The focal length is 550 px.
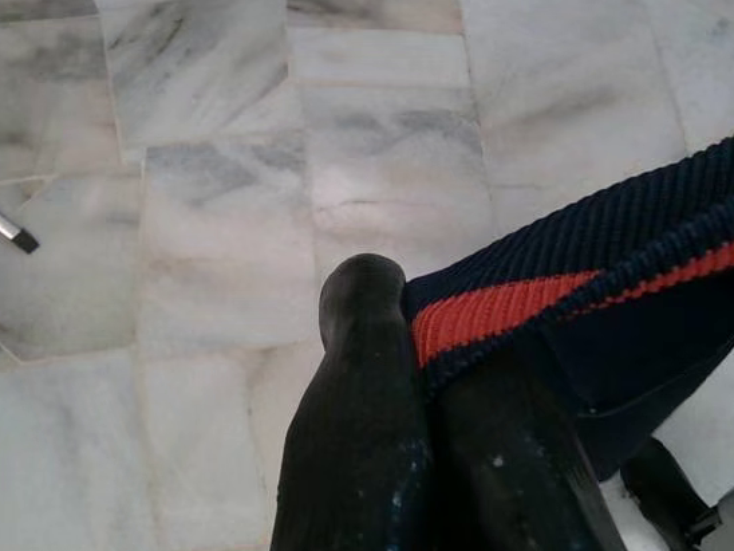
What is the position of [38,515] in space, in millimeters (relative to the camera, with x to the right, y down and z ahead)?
(-431, 314, 713)

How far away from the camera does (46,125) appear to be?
2.928 feet

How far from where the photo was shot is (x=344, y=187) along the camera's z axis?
83.9 centimetres

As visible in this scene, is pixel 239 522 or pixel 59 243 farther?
pixel 59 243

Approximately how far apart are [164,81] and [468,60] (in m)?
0.52

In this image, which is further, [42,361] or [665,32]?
[665,32]

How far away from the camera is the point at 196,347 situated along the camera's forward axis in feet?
2.52

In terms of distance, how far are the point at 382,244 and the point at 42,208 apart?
53.9cm

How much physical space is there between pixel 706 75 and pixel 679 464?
635 millimetres

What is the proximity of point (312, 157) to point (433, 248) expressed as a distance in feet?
0.79

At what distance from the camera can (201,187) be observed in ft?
2.78

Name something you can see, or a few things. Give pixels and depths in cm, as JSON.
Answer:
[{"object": "ribbed collar", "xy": [564, 280], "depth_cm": 6.3}]

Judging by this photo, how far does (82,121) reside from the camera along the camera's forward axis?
893 mm

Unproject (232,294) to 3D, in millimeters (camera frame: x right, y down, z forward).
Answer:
(-196, 27, 791)

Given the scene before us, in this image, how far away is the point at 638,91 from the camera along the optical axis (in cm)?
88.5

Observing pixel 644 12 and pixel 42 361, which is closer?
pixel 42 361

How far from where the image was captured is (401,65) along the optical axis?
2.974 ft

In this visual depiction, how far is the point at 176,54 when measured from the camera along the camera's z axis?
92.6 centimetres
